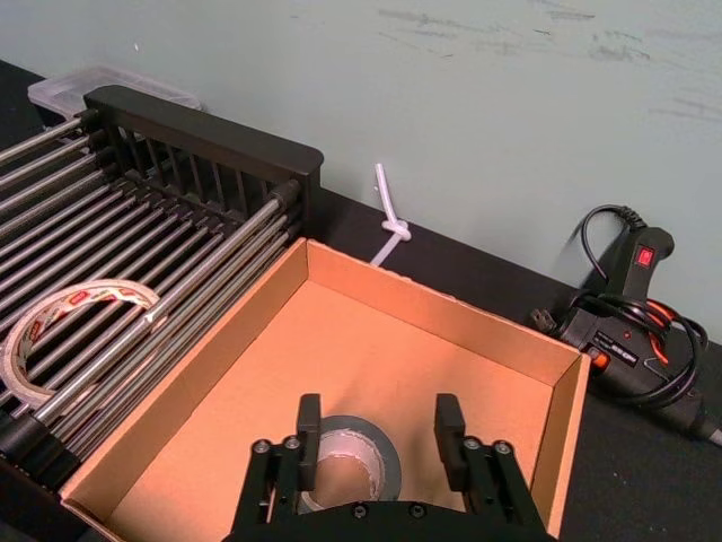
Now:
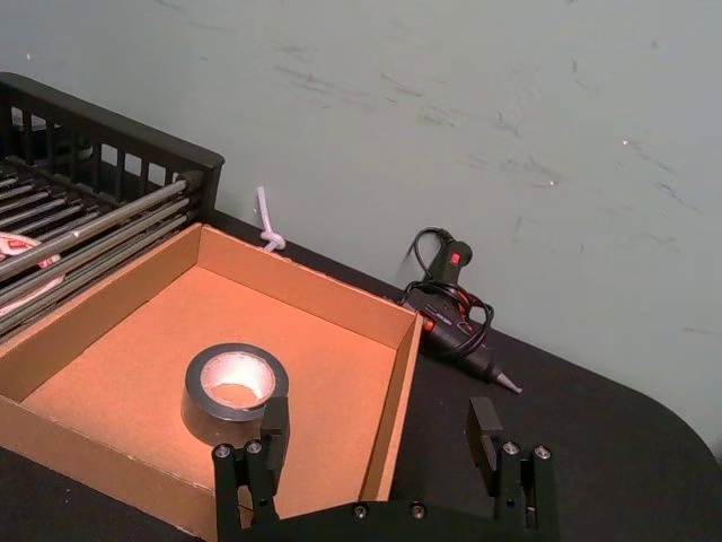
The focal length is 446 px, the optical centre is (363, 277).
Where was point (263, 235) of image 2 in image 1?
[385, 225]
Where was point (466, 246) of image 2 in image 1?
[665, 235]
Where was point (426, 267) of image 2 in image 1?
[598, 258]
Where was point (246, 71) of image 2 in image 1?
[344, 25]
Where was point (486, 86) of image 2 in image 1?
out of view
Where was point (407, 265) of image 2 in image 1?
[570, 254]
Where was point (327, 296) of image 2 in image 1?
[460, 321]
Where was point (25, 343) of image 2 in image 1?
[118, 442]
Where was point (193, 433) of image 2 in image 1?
hidden
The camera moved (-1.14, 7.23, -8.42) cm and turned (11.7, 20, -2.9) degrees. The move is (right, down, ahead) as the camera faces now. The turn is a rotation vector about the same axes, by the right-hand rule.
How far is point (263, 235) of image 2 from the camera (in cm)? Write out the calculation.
Match in image 1: (385, 225)
Lens distortion: small
Corrected for the turn = (385, 225) rotated by (-11.7, -20, 2.9) degrees = (225, 314)
Parallax in y = 314 - 235 = 79 px
Pixels from centre = 314 - 277 = 37 px
Depth = (focal length × move down - pixels from centre × move ahead) / parallax = (446 × 7.23 - 37 × (-8.42)) / 79 = (3224.58 - (-311.54)) / 79 = 3536.12 / 79 = 44.8 cm
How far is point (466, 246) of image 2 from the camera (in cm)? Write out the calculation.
Match in image 1: (665, 235)
Lens distortion: small
Corrected for the turn = (665, 235) rotated by (-11.7, -20, 2.9) degrees = (475, 336)
Parallax in y = 336 - 246 = 90 px
Pixels from centre = 336 - 277 = 59 px
Depth = (focal length × move down - pixels from centre × move ahead) / parallax = (446 × 7.23 - 59 × (-8.42)) / 90 = (3224.58 - (-496.78)) / 90 = 3721.36 / 90 = 41.3 cm
